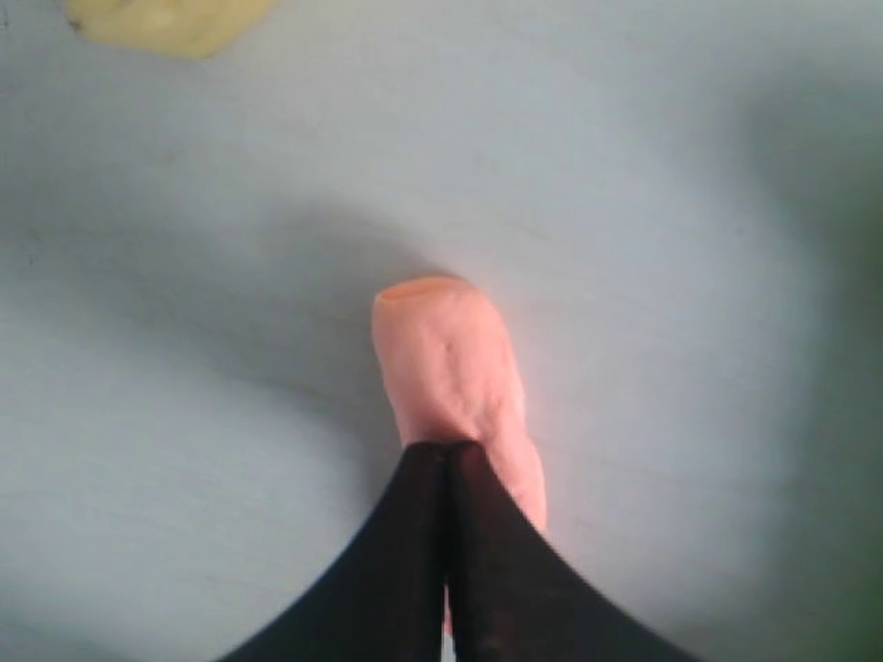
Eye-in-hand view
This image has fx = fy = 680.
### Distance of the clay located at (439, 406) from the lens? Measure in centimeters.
11.6

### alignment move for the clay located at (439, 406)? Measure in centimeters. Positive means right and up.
(-0.1, +1.7)

